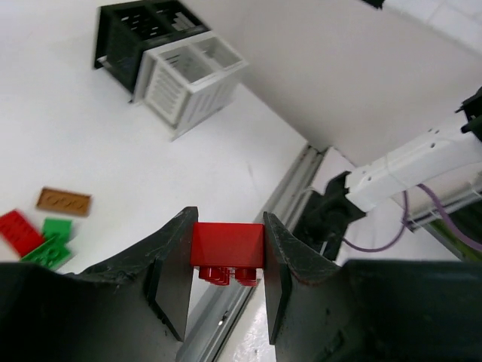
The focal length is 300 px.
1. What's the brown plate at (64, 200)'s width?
I'd say 1.4 in.
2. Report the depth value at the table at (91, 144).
Approximately 19.3 in.
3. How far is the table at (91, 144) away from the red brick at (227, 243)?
The distance is about 17.5 in.
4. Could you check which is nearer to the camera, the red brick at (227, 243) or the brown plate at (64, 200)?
Going with the red brick.
